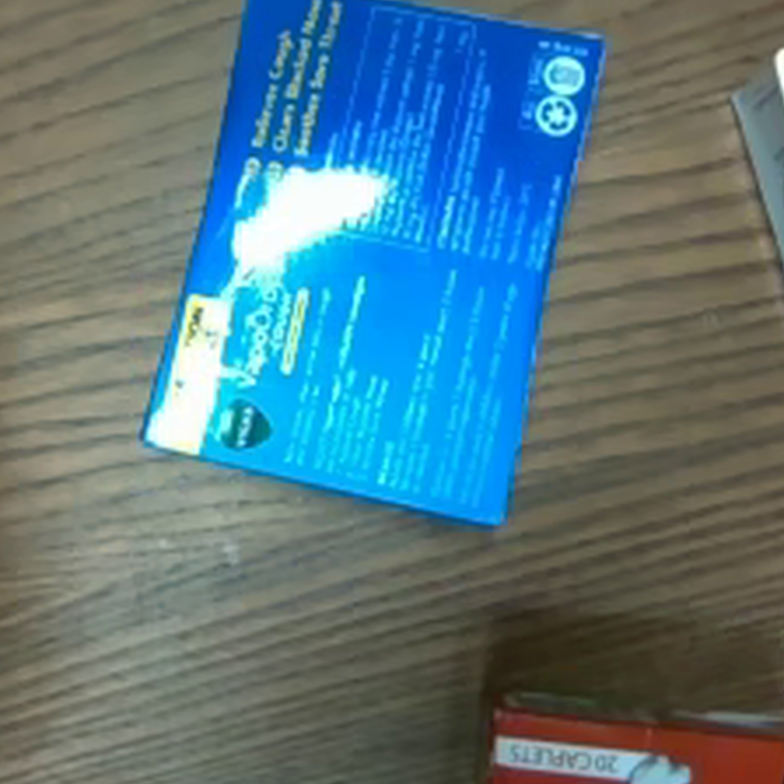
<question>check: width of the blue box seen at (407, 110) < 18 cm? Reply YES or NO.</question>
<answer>YES</answer>
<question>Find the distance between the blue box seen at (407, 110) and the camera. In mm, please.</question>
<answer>255</answer>
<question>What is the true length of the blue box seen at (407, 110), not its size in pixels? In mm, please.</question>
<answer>110</answer>
